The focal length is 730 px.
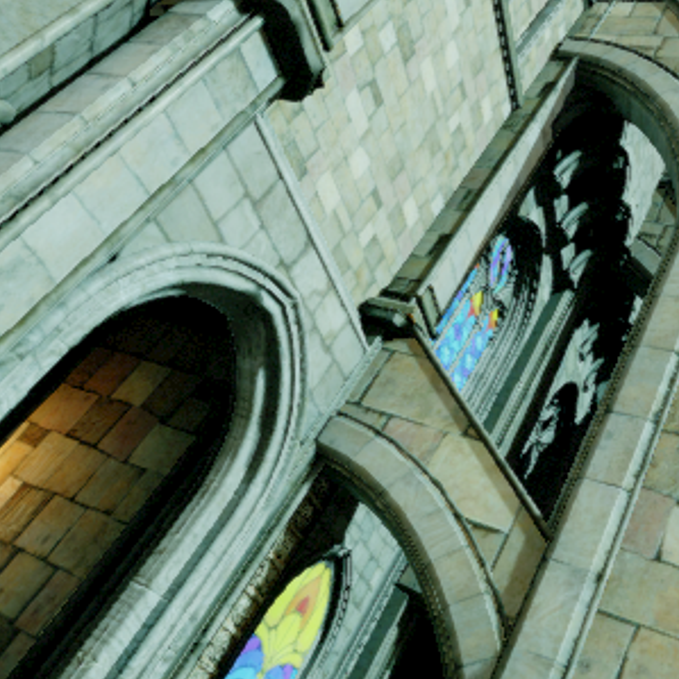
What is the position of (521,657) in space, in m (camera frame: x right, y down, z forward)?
(1.58, 2.75, 6.01)

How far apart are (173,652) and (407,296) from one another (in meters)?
4.87

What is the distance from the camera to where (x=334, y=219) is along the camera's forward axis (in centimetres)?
875

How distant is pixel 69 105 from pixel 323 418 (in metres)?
4.23

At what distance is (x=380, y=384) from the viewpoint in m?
8.83

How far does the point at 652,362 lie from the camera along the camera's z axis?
295 inches

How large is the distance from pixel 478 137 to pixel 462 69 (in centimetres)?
113

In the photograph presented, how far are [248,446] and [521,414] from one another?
22.6ft

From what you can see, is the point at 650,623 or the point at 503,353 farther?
the point at 503,353

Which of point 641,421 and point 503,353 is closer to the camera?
point 641,421

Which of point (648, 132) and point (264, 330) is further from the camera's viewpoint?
point (648, 132)

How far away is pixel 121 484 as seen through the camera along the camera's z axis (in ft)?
33.2

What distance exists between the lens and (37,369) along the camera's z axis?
579 centimetres

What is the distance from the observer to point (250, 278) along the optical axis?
7264 millimetres

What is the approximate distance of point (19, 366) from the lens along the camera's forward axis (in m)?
5.64

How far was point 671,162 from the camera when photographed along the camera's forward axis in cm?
1009

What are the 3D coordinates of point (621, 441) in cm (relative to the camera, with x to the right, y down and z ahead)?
(289, 105, 701)

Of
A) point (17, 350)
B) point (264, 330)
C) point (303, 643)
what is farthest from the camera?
point (303, 643)

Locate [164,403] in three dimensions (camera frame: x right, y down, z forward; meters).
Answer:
(-2.32, 0.91, 10.91)

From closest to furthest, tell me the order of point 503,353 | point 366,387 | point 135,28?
point 135,28, point 366,387, point 503,353

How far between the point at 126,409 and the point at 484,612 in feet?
21.1

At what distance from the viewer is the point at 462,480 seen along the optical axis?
24.7ft

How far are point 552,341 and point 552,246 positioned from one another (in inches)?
76.2
